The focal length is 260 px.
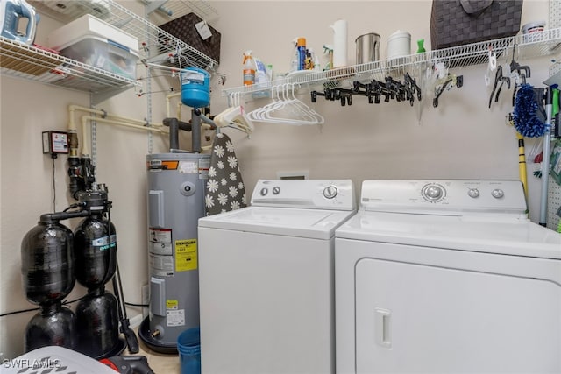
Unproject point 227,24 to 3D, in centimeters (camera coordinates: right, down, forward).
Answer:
(-46, -140, 225)

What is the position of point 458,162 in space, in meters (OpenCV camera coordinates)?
(1.06, -0.15, 1.55)

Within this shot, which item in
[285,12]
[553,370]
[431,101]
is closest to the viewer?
[553,370]

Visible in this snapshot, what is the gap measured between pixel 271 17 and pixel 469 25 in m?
1.41

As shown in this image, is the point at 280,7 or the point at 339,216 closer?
the point at 339,216

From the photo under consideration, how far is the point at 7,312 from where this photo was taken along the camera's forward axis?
1374mm

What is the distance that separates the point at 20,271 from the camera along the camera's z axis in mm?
1420

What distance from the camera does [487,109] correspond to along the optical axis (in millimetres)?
1479

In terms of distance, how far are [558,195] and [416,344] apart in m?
1.05

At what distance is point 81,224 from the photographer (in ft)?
4.89

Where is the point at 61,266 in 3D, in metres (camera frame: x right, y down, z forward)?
(-1.10, 0.40, 1.31)

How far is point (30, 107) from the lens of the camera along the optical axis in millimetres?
1437

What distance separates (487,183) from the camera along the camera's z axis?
1291 mm

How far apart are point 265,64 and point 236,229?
56.5 inches

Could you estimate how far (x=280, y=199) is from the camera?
1.68m

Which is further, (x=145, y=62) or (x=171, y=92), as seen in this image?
(x=171, y=92)

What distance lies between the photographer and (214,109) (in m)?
2.36

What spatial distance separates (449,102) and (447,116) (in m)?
0.09

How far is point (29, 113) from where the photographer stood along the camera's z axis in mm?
1433

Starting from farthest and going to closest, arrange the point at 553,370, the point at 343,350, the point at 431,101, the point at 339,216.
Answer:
the point at 431,101 > the point at 339,216 > the point at 343,350 > the point at 553,370

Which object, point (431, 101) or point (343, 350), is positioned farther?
point (431, 101)

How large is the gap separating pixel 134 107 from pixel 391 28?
1.90 meters
